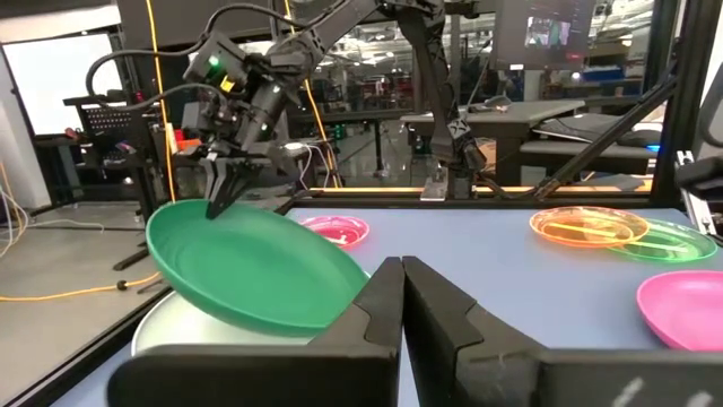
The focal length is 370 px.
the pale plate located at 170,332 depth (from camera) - 15.3 inches.
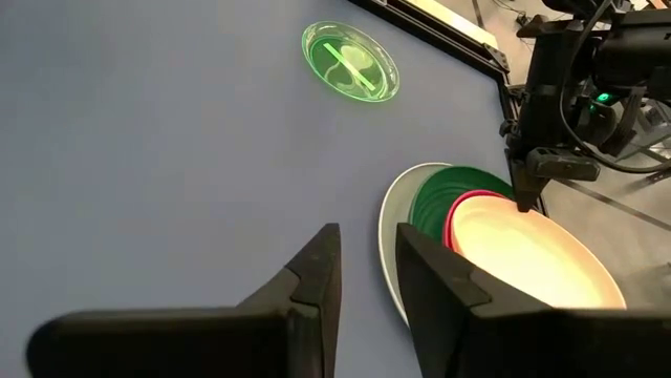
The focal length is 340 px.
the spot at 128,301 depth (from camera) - 9.6 inches.
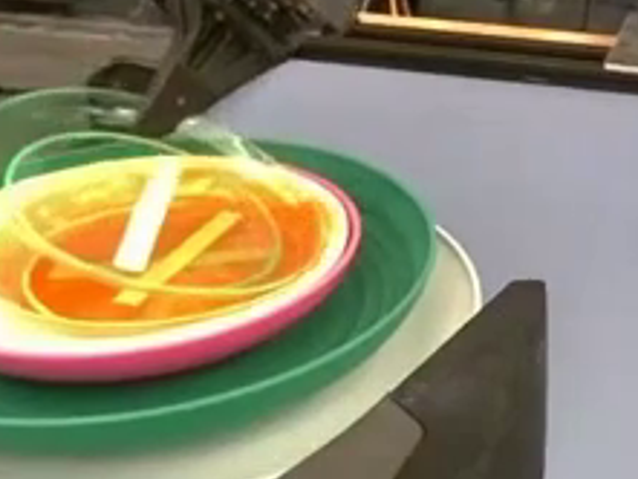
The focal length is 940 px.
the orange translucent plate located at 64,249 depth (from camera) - 18.8 inches.
